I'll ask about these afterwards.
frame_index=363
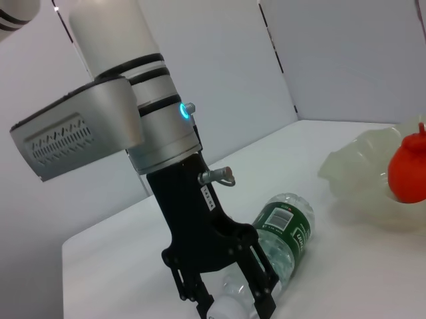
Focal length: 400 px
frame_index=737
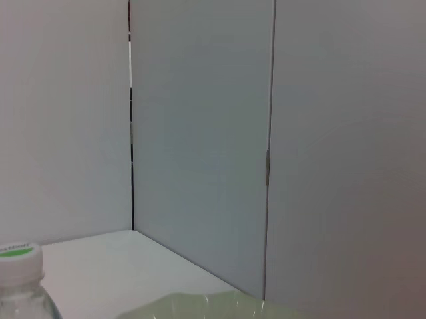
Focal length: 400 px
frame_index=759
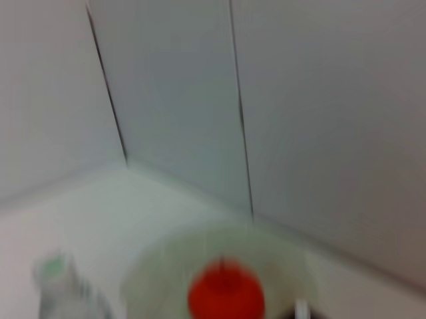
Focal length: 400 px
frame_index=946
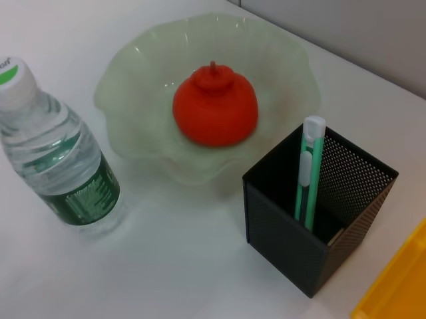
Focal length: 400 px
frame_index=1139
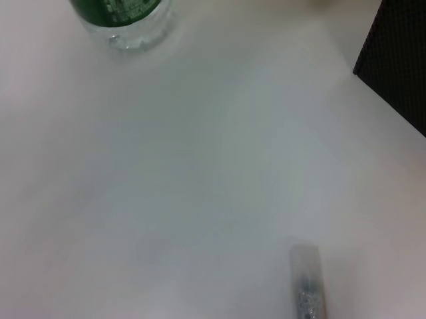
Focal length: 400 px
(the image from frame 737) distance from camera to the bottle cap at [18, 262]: 241 mm
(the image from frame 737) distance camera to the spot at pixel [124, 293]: 579 mm
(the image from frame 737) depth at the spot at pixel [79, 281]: 614 mm
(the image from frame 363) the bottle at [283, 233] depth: 405 mm
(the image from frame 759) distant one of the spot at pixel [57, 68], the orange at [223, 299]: the spot at pixel [57, 68]
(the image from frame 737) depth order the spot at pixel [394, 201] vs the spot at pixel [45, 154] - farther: the spot at pixel [45, 154]
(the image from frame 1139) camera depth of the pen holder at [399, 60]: 203 mm
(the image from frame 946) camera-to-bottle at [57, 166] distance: 285 mm
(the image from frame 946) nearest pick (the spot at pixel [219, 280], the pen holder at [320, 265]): the pen holder at [320, 265]
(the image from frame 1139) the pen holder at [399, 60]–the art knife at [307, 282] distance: 121 mm
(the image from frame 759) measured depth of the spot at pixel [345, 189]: 499 mm
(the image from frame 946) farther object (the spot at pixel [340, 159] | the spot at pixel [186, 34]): the spot at pixel [186, 34]
